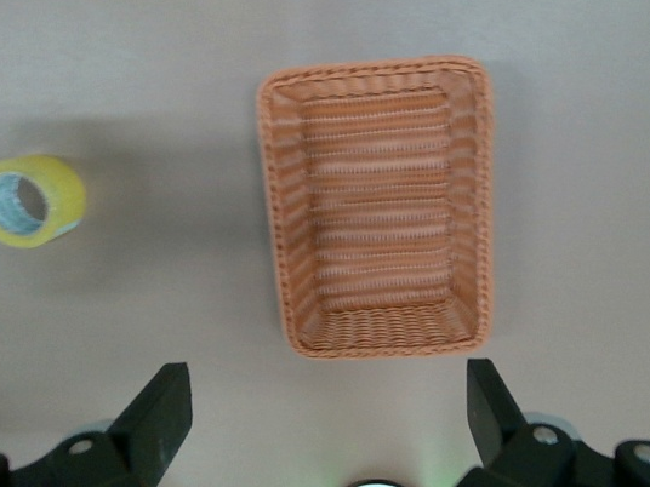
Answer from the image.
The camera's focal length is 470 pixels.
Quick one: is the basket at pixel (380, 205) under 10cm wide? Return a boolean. False
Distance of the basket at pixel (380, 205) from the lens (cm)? 57.2cm.
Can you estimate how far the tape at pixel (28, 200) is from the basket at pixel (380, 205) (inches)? 18.1in.
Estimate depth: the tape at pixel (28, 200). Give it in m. 0.608m.
